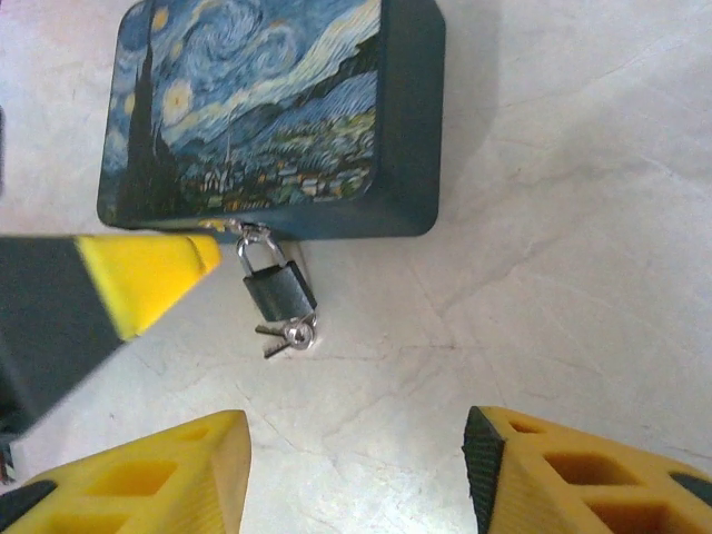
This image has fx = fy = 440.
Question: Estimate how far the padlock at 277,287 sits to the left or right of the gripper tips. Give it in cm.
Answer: 4.0 cm left.

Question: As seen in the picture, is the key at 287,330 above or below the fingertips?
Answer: Above.

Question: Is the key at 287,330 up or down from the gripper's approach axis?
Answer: Down.

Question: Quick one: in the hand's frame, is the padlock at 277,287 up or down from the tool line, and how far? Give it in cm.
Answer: 3.6 cm down.

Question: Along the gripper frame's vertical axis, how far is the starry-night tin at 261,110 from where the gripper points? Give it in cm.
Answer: 5.1 cm up.

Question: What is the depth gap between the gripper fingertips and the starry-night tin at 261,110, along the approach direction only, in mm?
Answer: 127 mm.

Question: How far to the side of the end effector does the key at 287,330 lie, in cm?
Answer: 3.8 cm left.

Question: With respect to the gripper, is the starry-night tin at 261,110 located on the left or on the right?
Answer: Left.

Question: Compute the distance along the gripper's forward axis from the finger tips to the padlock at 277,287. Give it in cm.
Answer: 13.0 cm.

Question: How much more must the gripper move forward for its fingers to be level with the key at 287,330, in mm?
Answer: 139 mm.

